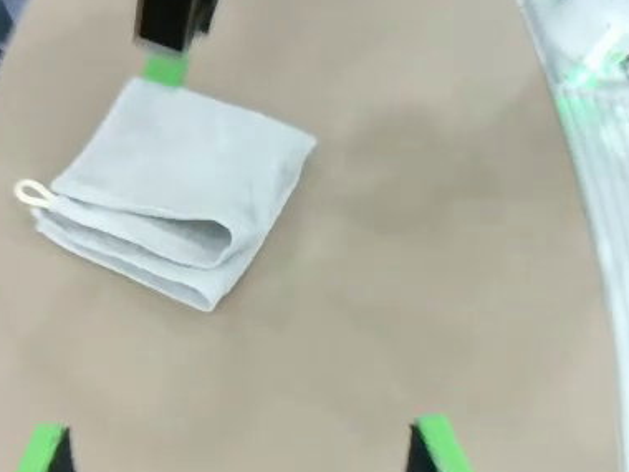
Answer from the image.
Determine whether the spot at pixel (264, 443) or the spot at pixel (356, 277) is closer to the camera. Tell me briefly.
The spot at pixel (264, 443) is nearer.
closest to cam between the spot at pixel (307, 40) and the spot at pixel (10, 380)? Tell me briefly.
The spot at pixel (10, 380) sits closer.
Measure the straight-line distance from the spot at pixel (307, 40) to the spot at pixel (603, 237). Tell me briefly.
Just about 0.445 meters.
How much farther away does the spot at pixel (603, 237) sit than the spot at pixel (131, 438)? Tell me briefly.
0.330 meters, approximately.
